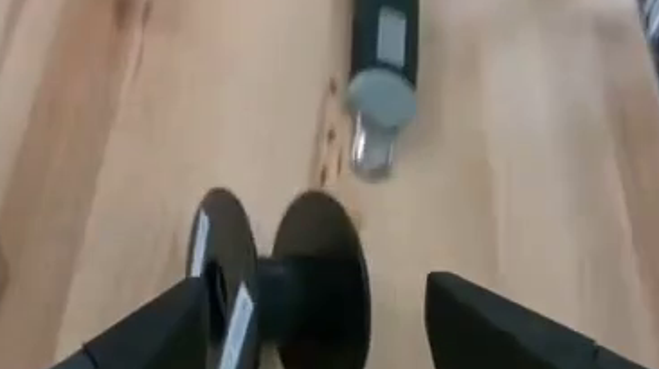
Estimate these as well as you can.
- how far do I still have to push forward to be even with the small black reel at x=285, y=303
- approximately 2.1 in
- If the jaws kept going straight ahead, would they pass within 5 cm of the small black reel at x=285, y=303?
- yes
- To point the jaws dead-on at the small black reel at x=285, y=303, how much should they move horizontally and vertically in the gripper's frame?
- 0.1 in left / 1.2 in down
